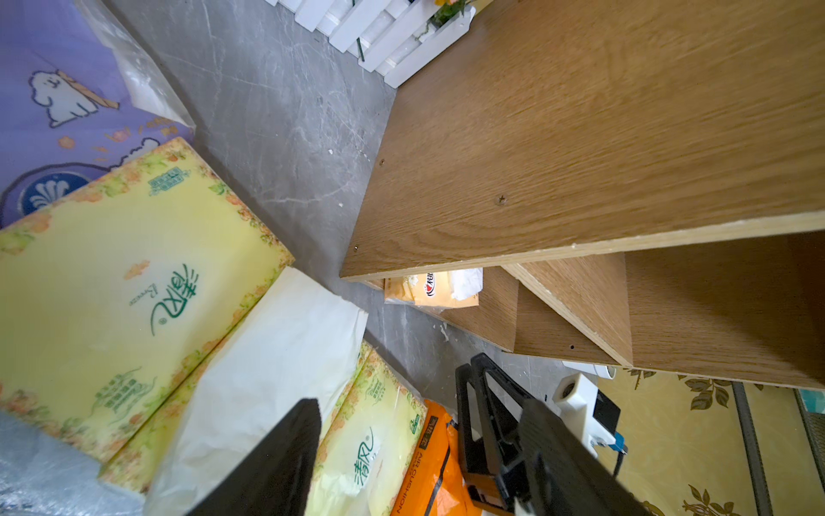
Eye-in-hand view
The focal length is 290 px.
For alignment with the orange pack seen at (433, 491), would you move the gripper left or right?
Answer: Right.
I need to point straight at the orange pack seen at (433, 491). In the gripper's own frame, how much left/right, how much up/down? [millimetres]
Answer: Right 15 mm / down 179 mm.
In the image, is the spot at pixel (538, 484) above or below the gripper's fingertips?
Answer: Below.
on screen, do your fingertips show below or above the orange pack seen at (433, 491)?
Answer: Above.
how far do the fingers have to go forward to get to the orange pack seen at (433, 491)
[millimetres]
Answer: 63 mm.
